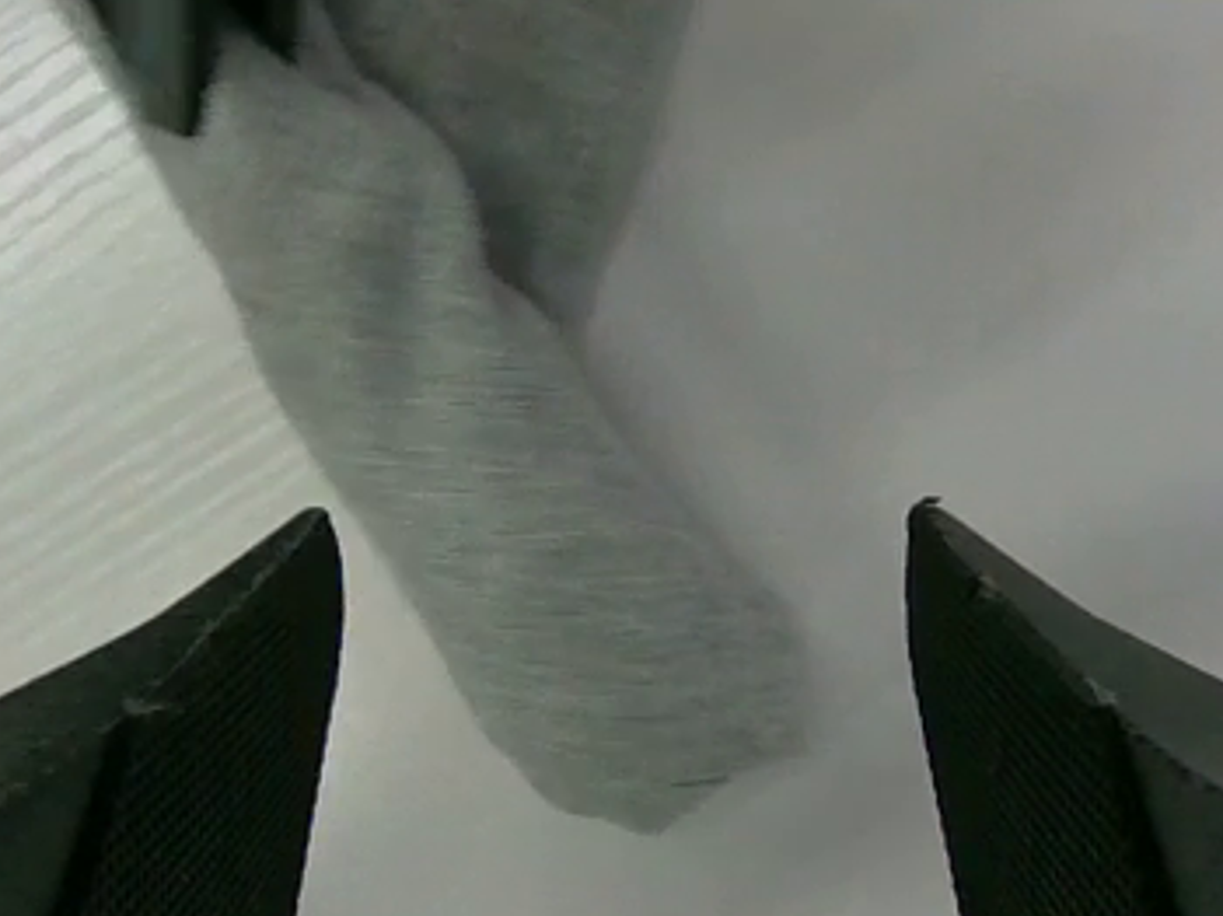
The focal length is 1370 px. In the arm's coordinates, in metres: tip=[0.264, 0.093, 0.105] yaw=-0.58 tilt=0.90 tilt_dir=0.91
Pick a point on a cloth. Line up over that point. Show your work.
Cloth: at (407, 201)
Spot straight below the gripper: (575, 512)
Offset right in the image ≈ -0.027 m
Offset up in the image ≈ 0.050 m
Image right, in the arm's axes = (cos(yaw), sin(yaw)) = (cos(-0.58), sin(-0.58)) = (0.836, -0.548)
Image up, in the arm's axes = (-sin(yaw), cos(yaw)) = (0.548, 0.836)
Move = offset right · image right + offset up · image up = -0.027 · (0.836, -0.548) + 0.050 · (0.548, 0.836) = (0.005, 0.057) m
Goal = tip + move = (0.264, 0.093) + (0.005, 0.057) = (0.269, 0.150) m
Length of the move = √(0.005² + 0.057²) = 0.057 m
Lined up before the move (within 0.02 m)? 0.057 ≥ 0.02, so no
